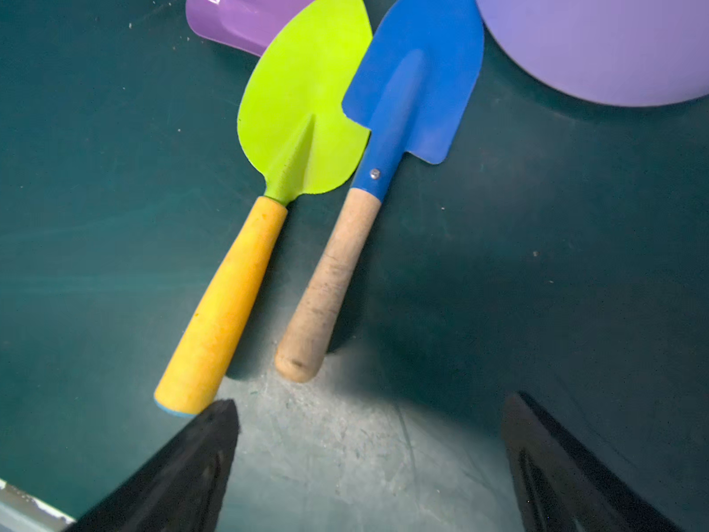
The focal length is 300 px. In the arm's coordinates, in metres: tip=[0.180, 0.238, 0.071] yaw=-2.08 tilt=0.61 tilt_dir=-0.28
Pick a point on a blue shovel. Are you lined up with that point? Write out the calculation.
Blue shovel: at (414, 83)
Spot straight below the gripper: (383, 376)
Error right in the image ≈ 0.017 m
Error up in the image ≈ 0.144 m
Image right, in the arm's axes = (cos(yaw), sin(yaw)) = (cos(-2.08), sin(-2.08)) = (-0.487, -0.873)
Image up, in the arm's axes = (-sin(yaw), cos(yaw)) = (0.873, -0.487)
Move = error right × image right + error up × image up = 0.017 × (-0.487, -0.873) + 0.144 × (0.873, -0.487) = (0.117, -0.085) m
New position = tip + move = (0.180, 0.238) + (0.117, -0.085) = (0.297, 0.153) m
Distance to move = √(0.117² + (-0.085)²) = 0.145 m
Lined up (within 0.02 m)? 0.145 ≥ 0.02, so no
